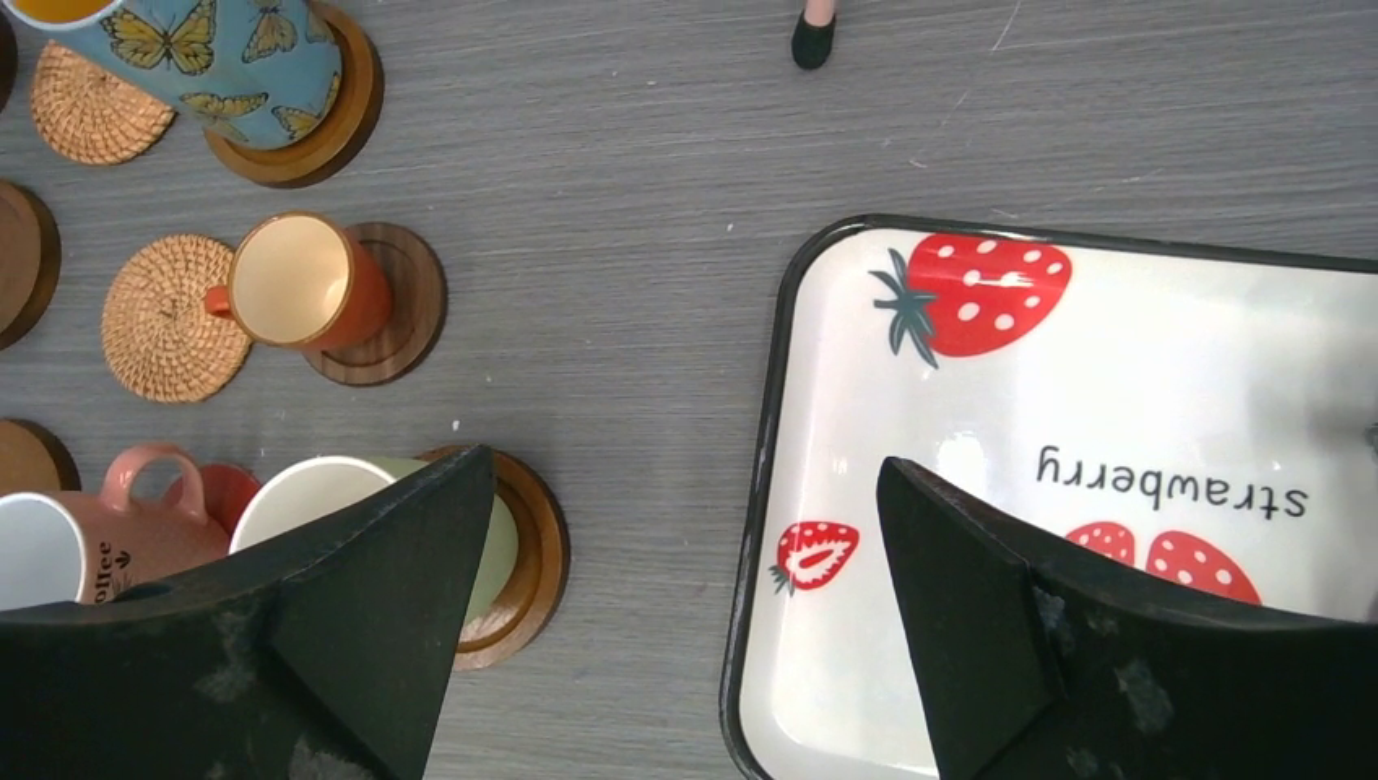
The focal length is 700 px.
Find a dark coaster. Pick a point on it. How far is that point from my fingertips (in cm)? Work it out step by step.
Where the fingertips would meet: at (678, 472), depth ≈ 14.9 cm
Dark coaster: at (499, 632), depth ≈ 33.7 cm
Forward = object depth - fingertip depth = 33.7 - 14.9 = 18.8 cm
Right of the fingertips ≈ -9.0 cm
Down from the fingertips ≈ 9.9 cm
Total distance = sqrt(forward^2 + right^2 + down^2) = sqrt(18.8^2 + (-9.0)^2 + 9.9^2) = 23.1 cm
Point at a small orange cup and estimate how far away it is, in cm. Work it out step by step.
Position in the image: (303, 296)
Opposite edges: (271, 345), (346, 235)
Apparent size = sqrt((346 - 271)^2 + (345 - 235)^2) = 133 px
Real size ≈ 6.1 cm
Distance from the camera = focal length * real size / apparent size = 700 * 6.1 / 133 = 32.1 cm
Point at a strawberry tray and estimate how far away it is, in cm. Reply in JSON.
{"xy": [1126, 382], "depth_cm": 31.1}
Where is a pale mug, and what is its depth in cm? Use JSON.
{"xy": [327, 483], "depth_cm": 26.0}
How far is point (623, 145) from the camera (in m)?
0.368
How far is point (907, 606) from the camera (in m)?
0.130
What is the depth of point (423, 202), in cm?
38.3
